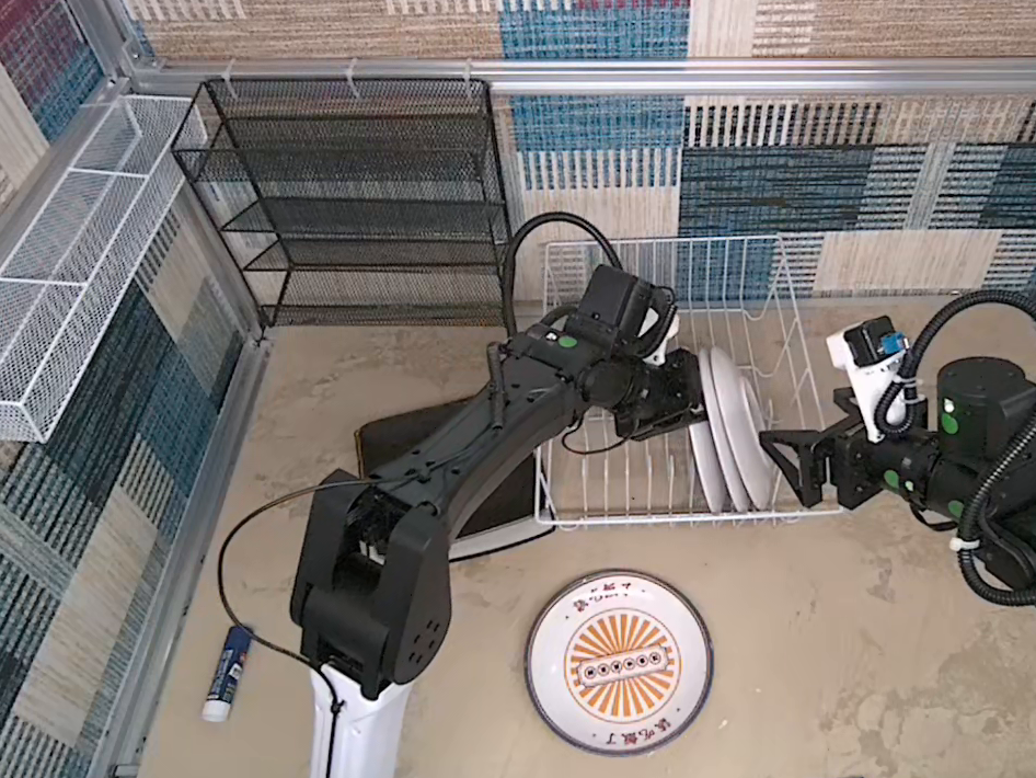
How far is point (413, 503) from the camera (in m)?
0.543
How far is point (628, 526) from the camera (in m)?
0.973
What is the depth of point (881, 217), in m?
1.160
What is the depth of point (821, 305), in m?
1.251
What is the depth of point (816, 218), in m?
1.160
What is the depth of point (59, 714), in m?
0.836
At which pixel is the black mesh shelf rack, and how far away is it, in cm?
(312, 186), 109.7 cm
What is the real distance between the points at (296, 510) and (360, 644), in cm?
53.8
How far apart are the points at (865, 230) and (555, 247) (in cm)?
44.1
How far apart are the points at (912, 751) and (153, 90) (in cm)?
108.9
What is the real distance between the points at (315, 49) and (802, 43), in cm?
55.6
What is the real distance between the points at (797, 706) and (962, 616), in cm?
21.8
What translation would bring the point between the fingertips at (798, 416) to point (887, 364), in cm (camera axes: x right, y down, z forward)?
4.2, -4.4, -12.0
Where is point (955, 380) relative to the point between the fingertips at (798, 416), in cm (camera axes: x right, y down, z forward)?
7.0, -3.1, -18.1
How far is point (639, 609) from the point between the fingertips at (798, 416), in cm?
30.4
